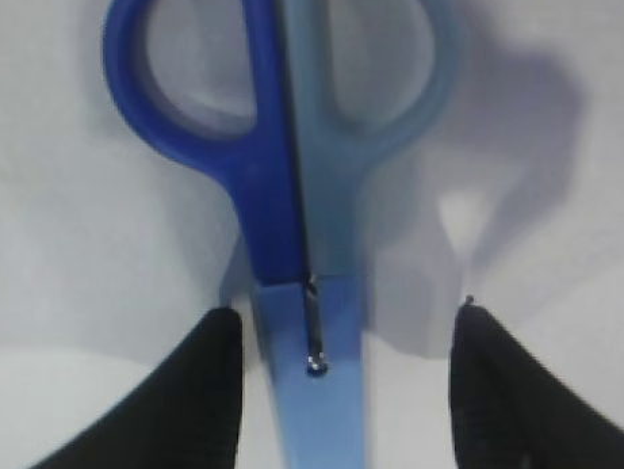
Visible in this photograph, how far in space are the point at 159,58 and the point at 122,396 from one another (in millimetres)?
65

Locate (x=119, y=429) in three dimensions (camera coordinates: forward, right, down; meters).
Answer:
(0.083, -0.023, 0.023)

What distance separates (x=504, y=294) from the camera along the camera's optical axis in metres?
0.124

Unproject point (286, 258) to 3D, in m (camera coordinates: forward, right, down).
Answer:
(0.110, -0.004, 0.004)

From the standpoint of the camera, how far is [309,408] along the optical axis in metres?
0.127

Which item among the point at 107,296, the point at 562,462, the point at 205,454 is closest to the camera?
the point at 562,462

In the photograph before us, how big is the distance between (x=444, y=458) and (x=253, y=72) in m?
0.090

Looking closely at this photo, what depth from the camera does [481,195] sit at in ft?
0.374

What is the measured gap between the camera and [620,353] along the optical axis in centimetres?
13.1

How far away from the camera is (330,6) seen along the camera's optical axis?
9.7 cm

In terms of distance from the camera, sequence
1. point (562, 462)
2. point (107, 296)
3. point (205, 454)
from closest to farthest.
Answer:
1. point (562, 462)
2. point (205, 454)
3. point (107, 296)

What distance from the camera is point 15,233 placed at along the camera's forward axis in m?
0.112

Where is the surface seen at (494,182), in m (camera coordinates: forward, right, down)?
(0.113, 0.031, -0.009)

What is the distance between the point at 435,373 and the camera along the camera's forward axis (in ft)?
0.430

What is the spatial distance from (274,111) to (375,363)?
0.181ft

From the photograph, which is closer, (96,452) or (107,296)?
(96,452)

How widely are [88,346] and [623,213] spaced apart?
98mm

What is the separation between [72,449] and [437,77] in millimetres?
71

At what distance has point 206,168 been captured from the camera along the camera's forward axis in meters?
0.103

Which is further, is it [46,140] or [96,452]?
[46,140]

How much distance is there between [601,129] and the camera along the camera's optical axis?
0.110 metres

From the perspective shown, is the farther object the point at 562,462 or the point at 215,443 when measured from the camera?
the point at 215,443
